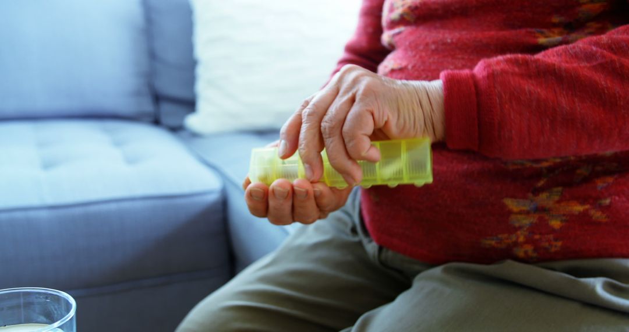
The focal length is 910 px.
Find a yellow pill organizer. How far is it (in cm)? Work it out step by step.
Pixel: (377, 173)
Endpoints: (249, 169), (431, 163)
Size in pixels = sqrt((431 - 249)**2 + (169 - 163)**2) = 182 px
Real size ~ 17.5 cm
Distance = focal length * real size / size in pixels = 910 * 17.5 / 182 = 87.5 cm
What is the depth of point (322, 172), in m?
0.881
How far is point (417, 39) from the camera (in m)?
1.008
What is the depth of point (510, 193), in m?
0.924
